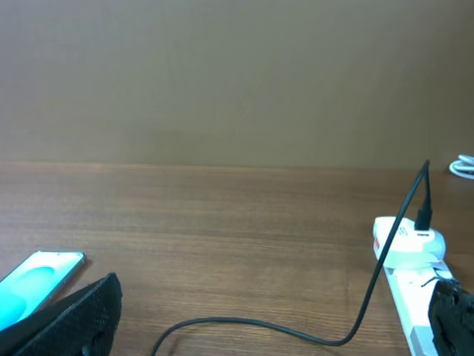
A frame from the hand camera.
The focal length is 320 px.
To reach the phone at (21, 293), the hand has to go left.
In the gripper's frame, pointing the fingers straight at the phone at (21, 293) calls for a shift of 26.4 centimetres left and 17.3 centimetres down.
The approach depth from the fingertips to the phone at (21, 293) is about 17.4 centimetres.
